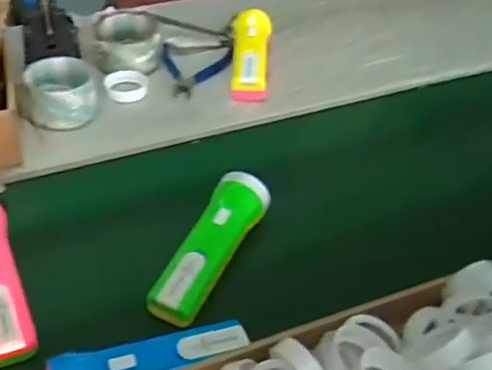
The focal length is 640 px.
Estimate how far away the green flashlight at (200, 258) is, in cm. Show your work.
Edges: (255, 176), (164, 320)
Physical size ≈ 15.5 cm
Size in pixels = √((255 - 164)² + (320 - 176)²) = 170 px
Depth = focal length × physical size / size in pixels = 640 × 15.5 / 170 = 58.4 cm
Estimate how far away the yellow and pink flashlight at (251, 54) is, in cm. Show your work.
Edges: (251, 8), (251, 101)
Physical size ≈ 12.2 cm
Size in pixels = 101 - 8 = 93 px
Depth = focal length × physical size / size in pixels = 640 × 12.2 / 93 = 84.0 cm
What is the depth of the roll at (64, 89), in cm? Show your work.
Edges: (22, 84), (95, 84)
Physical size ≈ 8.6 cm
Size in pixels = 95 - 22 = 73 px
Depth = focal length × physical size / size in pixels = 640 × 8.6 / 73 = 75.4 cm
